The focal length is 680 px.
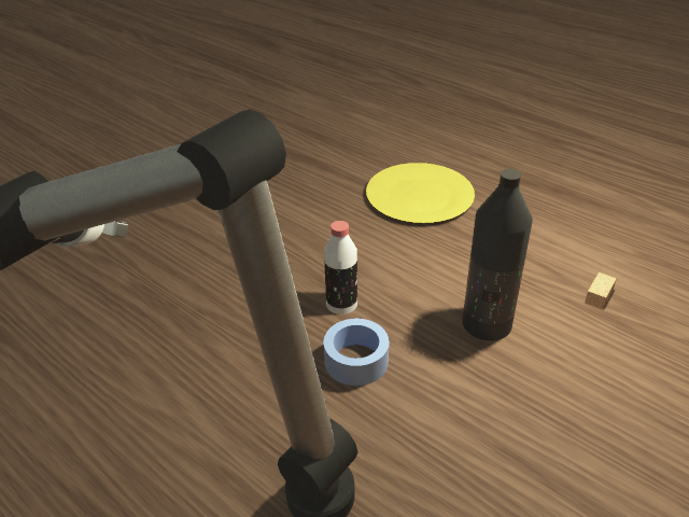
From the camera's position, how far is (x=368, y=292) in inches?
50.59

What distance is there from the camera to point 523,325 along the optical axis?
1209mm

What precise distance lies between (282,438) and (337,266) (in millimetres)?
305

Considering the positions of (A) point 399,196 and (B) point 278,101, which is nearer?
(A) point 399,196

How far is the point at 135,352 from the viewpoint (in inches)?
46.26

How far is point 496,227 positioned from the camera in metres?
1.038

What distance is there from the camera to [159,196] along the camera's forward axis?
2.160 ft

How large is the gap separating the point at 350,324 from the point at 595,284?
464 mm

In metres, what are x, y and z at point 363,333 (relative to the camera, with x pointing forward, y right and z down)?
(1.159, 0.032, 0.127)

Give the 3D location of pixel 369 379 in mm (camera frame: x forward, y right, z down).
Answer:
(1106, 41, 197)

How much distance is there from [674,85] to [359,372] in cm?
143.1

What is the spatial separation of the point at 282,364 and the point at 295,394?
0.156ft

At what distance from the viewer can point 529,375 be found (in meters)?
1.120

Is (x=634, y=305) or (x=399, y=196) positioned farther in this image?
(x=399, y=196)

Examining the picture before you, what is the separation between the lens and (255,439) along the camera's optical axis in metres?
1.030

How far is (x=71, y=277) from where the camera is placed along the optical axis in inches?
52.55

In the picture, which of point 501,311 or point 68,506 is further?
point 501,311
